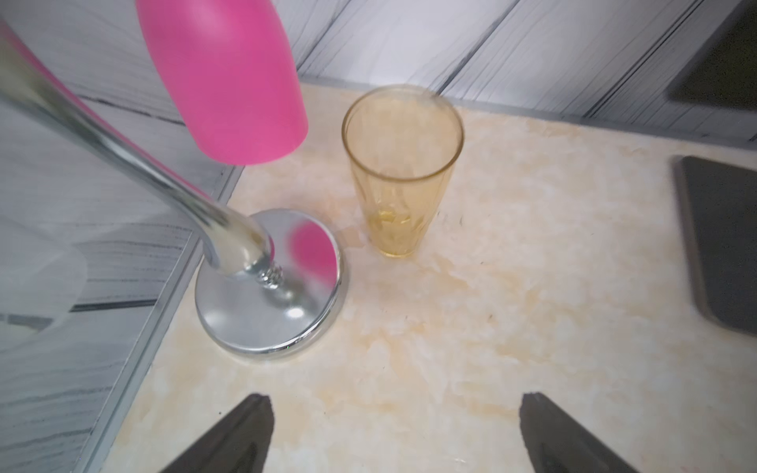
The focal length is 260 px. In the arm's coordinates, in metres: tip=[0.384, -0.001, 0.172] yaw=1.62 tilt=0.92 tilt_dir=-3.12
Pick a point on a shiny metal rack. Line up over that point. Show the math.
Shiny metal rack: pixel (266, 286)
Where the gripper would land: (378, 388)
Gap right in the picture ≈ -0.099 m
Gap up in the picture ≈ 0.076 m
Picture right, in the arm's axes = (cos(yaw), sin(yaw)) = (cos(1.62), sin(1.62)) = (-0.049, 0.999)
Picture up, in the arm's axes = (-sin(yaw), cos(yaw)) = (-0.999, -0.049)
Move = gap right × picture right + gap up × picture up = -0.099 × (-0.049, 0.999) + 0.076 × (-0.999, -0.049) = (-0.071, -0.103) m
New position = tip + move = (0.384, -0.001) + (-0.071, -0.103) = (0.313, -0.104) m
Distance to move = √((-0.071)² + (-0.103)²) = 0.125 m
Already lined up (within 0.02 m)? 0.125 ≥ 0.02, so no
